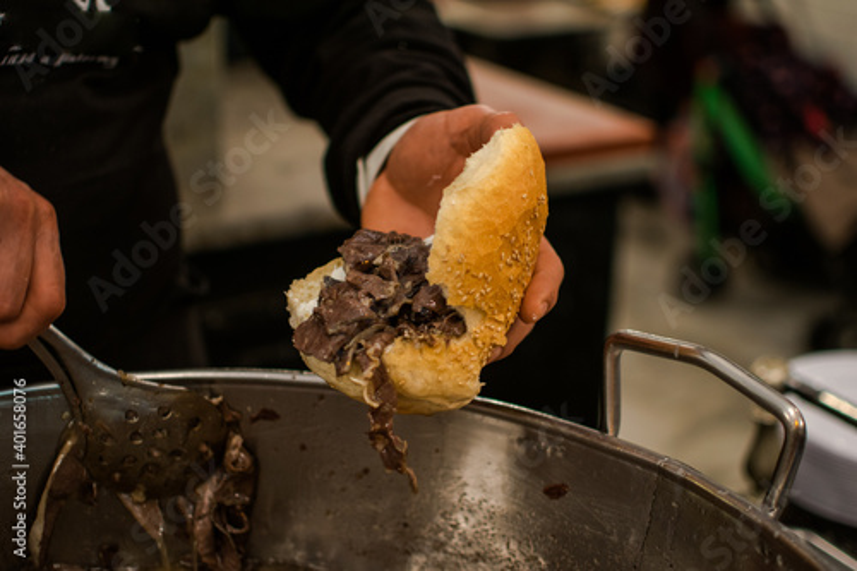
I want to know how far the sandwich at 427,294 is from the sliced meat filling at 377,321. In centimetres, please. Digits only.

2.9

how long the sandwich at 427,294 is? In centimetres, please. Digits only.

15.4

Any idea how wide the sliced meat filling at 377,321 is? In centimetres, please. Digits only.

8.2

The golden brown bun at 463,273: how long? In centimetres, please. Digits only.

15.1

